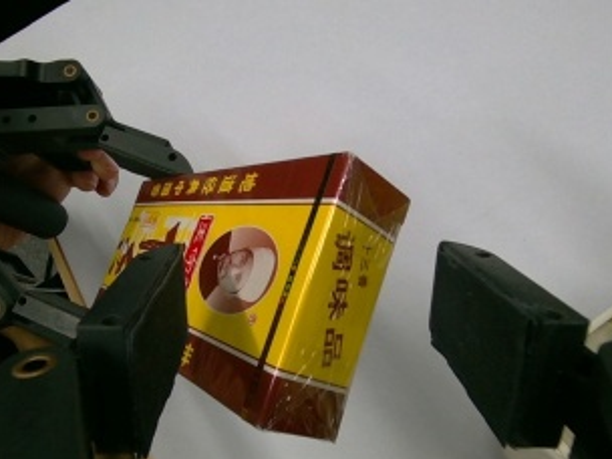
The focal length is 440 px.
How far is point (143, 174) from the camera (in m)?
0.174
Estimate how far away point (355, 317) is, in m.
0.112
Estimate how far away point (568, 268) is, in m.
0.253
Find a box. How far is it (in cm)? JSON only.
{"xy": [290, 302], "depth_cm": 10.4}
